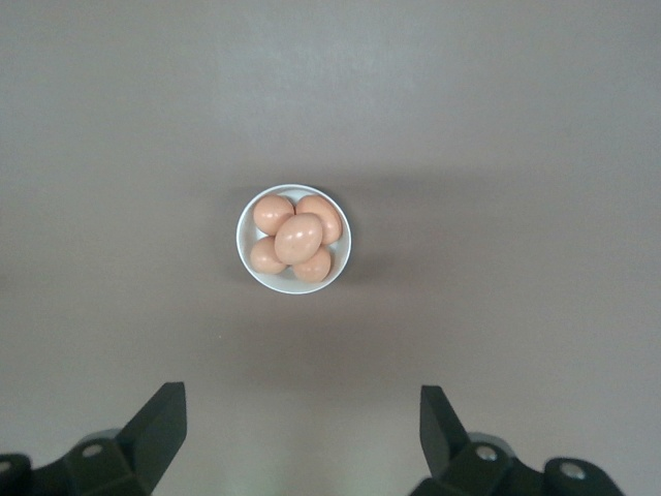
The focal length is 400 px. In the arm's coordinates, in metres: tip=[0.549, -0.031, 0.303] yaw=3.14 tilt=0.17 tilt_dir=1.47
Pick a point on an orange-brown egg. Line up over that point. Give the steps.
Orange-brown egg: pixel (274, 209)
Spot straight below the gripper: (324, 237)
Offset right in the image ≈ -0.049 m
Offset up in the image ≈ 0.028 m
Image right, in the arm's axes = (cos(yaw), sin(yaw)) = (cos(3.14), sin(3.14)) = (-1.000, 0.002)
Image up, in the arm's axes = (-sin(yaw), cos(yaw)) = (-0.002, -1.000)
Move = offset right · image right + offset up · image up = -0.049 · (-1.000, 0.002) + 0.028 · (-0.002, -1.000) = (0.049, -0.028) m
Goal = tip + move = (0.549, -0.031) + (0.049, -0.028) = (0.598, -0.059) m
Length of the move = √(0.049² + (-0.028)²) = 0.056 m
Lined up to begin with (within 0.02 m)? 0.056 ≥ 0.02, so no
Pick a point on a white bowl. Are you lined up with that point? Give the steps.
White bowl: pixel (285, 283)
Spot straight below the gripper: (324, 237)
Offset right in the image ≈ -0.044 m
Offset up in the image ≈ -0.057 m
Image right, in the arm's axes = (cos(yaw), sin(yaw)) = (cos(3.14), sin(3.14)) = (-1.000, 0.002)
Image up, in the arm's axes = (-sin(yaw), cos(yaw)) = (-0.002, -1.000)
Move = offset right · image right + offset up · image up = -0.044 · (-1.000, 0.002) + (-0.057) · (-0.002, -1.000) = (0.044, 0.057) m
Goal = tip + move = (0.549, -0.031) + (0.044, 0.057) = (0.593, 0.026) m
Length of the move = √(0.044² + 0.057²) = 0.072 m
Lined up (within 0.02 m)? 0.072 ≥ 0.02, so no
